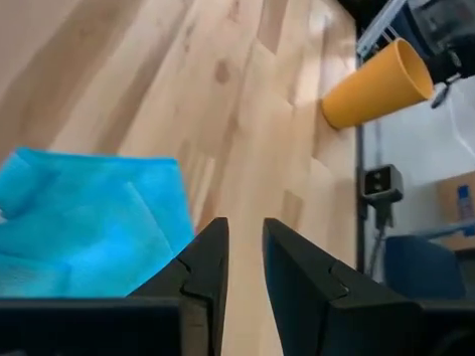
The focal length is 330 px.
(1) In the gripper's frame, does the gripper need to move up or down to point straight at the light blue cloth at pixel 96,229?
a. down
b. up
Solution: a
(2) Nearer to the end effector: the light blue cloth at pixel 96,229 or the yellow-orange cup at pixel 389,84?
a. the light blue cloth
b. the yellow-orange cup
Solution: a
